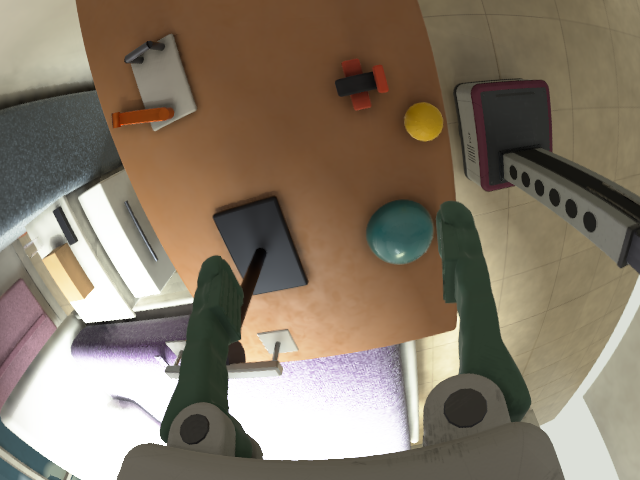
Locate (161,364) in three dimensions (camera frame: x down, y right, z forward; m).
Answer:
(0.524, -0.667, 0.986)

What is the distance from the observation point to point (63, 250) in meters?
0.77

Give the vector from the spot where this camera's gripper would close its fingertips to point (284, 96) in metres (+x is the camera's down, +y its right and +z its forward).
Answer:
(-0.213, -0.057, 0.235)

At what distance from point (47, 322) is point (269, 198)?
2672 millimetres

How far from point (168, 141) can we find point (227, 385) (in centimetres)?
43.8

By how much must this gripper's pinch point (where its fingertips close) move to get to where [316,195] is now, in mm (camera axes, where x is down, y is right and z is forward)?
(-77, -11, 309)

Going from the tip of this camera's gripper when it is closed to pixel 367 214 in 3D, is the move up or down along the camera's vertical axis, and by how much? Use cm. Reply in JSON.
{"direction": "up", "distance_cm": 4.8}

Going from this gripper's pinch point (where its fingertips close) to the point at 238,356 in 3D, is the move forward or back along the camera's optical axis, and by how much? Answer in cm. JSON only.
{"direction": "forward", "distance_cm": 15.1}

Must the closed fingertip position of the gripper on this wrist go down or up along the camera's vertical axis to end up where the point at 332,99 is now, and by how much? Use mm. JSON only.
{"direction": "up", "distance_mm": 207}

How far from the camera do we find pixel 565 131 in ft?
3.31

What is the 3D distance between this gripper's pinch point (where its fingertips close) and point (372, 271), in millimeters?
391

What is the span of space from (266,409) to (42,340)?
2.15 meters

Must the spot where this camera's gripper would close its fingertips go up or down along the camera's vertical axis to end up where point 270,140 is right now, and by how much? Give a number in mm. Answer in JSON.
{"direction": "up", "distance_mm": 156}

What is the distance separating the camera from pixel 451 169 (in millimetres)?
413

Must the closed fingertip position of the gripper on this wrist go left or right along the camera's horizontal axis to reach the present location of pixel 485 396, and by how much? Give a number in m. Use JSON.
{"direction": "right", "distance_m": 0.029}

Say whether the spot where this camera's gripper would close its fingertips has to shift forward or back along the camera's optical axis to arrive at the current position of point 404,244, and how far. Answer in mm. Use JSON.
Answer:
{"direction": "forward", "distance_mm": 289}

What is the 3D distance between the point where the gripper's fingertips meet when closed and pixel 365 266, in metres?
0.38

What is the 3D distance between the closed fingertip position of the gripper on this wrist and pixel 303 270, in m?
0.37

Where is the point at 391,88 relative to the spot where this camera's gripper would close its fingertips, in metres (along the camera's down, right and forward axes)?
(-0.224, 0.097, 0.222)

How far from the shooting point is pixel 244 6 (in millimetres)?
300
